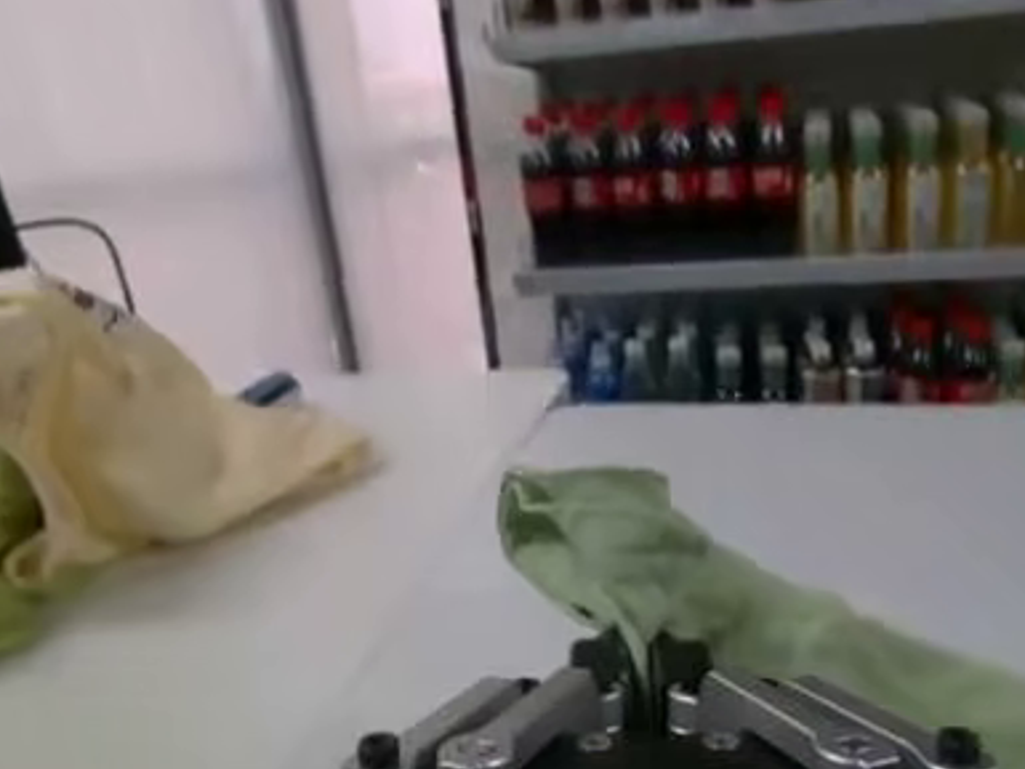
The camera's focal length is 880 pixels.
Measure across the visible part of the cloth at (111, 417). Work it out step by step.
Actual span ≈ 15.4 cm
Endpoints: (78, 294), (146, 543)
Apparent span = √((146 - 78)² + (543 - 294)²) = 258 px
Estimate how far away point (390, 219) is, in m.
2.073
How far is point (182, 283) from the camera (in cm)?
213.7
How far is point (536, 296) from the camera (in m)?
1.413
